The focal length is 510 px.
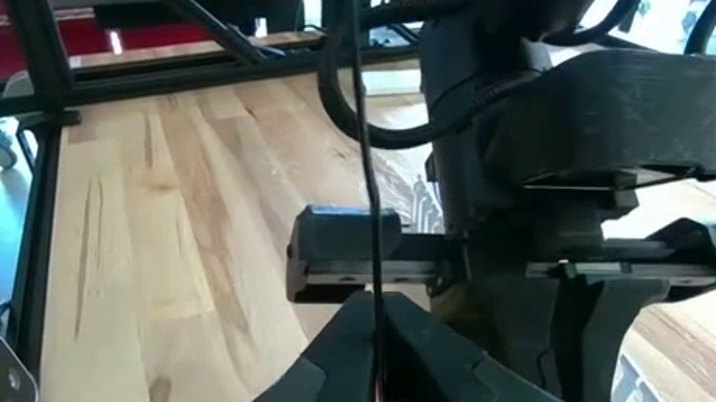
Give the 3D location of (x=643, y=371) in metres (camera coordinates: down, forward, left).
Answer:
(0.090, 0.268, -0.151)

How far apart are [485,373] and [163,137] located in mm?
478

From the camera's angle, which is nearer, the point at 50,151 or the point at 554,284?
the point at 554,284

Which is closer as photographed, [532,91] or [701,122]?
[701,122]

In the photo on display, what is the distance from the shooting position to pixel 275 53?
2.059 ft

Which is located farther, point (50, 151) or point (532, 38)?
point (50, 151)

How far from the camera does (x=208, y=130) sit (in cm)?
50.4

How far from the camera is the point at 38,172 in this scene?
430mm

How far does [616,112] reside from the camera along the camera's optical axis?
0.478 ft

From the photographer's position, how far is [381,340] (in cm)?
8.5

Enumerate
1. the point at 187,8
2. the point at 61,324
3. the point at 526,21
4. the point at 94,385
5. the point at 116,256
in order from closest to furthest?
the point at 526,21, the point at 94,385, the point at 61,324, the point at 116,256, the point at 187,8

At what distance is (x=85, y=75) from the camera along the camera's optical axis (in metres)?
0.589

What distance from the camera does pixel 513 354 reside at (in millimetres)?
166

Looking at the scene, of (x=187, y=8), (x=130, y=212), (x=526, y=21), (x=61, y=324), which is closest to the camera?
(x=526, y=21)

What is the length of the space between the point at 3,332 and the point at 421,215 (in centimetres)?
28.3

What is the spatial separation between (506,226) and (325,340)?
0.391 ft

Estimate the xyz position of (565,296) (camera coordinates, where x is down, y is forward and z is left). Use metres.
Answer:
(0.034, 0.181, -0.073)

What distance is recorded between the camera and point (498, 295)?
16.8 centimetres

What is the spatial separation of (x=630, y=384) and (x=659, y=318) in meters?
0.061

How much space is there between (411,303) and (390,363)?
1.3cm

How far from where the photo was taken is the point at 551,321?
18.2cm

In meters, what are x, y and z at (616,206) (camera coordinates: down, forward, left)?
(0.002, 0.183, -0.091)
